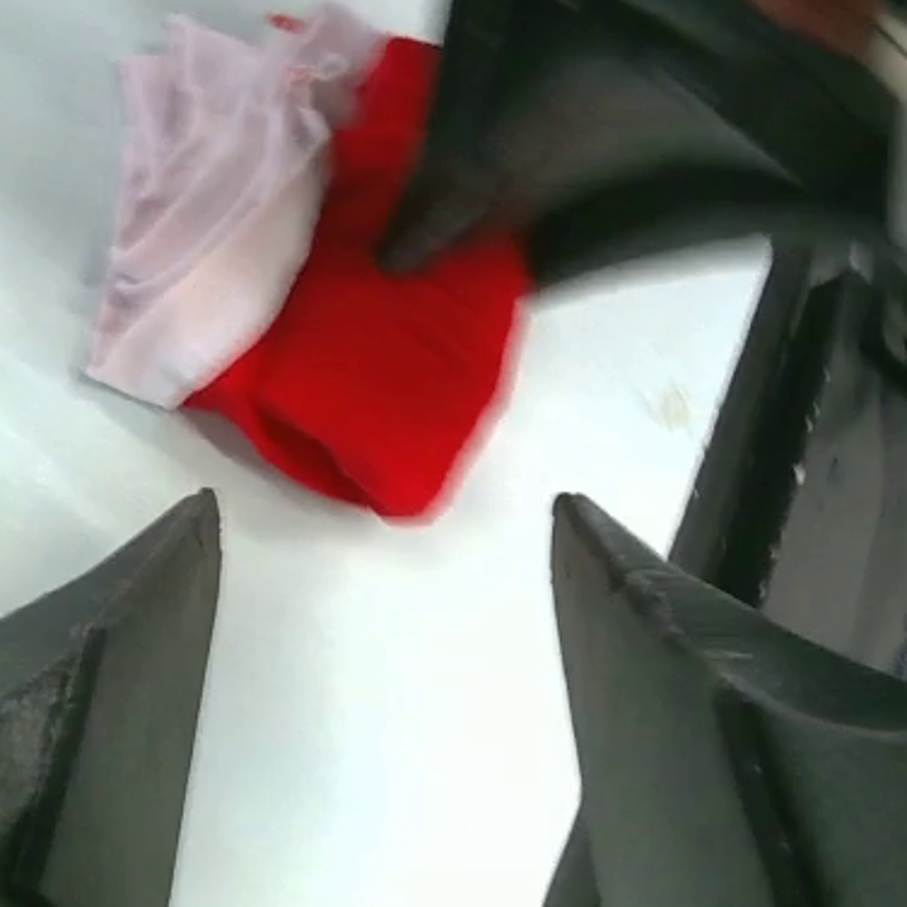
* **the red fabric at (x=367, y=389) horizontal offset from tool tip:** left 0.004 metres
